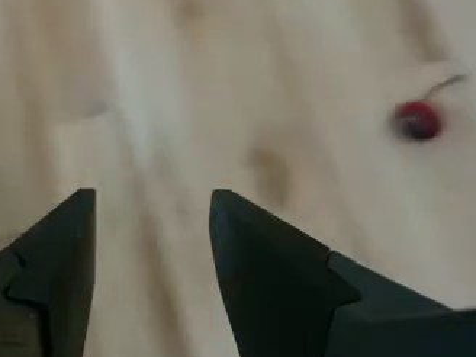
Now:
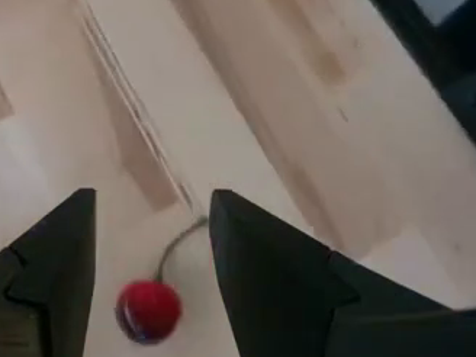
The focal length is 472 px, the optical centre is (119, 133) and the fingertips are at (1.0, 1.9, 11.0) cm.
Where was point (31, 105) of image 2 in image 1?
out of view
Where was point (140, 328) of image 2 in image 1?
[407, 132]
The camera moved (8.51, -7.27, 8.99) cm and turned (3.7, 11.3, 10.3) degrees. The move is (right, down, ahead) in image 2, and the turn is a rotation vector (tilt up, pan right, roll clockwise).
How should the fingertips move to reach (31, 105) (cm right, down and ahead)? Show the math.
Match in image 1: out of view, so can't triangulate
Depth by eye ~ 18.0 cm
Right of the camera = (x - centre x) * depth / focal length = (31 - 119) * 18.0 / 472 = -3.4 cm
Down from the camera = (y - centre y) * depth / focal length = (105 - 133) * 18.0 / 472 = -1.1 cm
From the fingertips = (right, down, depth) - fingertips = (-3.4, -1.1, 18.0) - (1.0, 1.9, 11.0) = (-4.4, -3.0, 7.0) cm
Between the fingers? no
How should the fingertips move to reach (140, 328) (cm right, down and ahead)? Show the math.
Match in image 1: (407, 132)
Lens distortion: small
Without the rotation = (407, 132) rotated by (-3.7, -11.3, -10.3) degrees = (290, 122)
Disparity in y = 122 - 328 = -206 px
Pixels from centre = 122 - 133 = -11 px
Depth = (focal length * move down - pixels from centre * move ahead) / disparity = (472 * (-7.27) - (-11) * 8.99) / (-206) = (-3431.44 - (-98.89)) / (-206) = -3332.55 / (-206) = 16.2 cm
Right of the camera = (x - centre x) * depth / focal length = (140 - 119) * 16.2 / 472 = 0.7 cm
Down from the camera = (y - centre y) * depth / focal length = (328 - 133) * 16.2 / 472 = 6.7 cm
From the fingertips = (right, down, depth) - fingertips = (0.7, 6.7, 16.2) - (1.0, 1.9, 11.0) = (-0.3, 4.8, 5.2) cm
Between the fingers? no
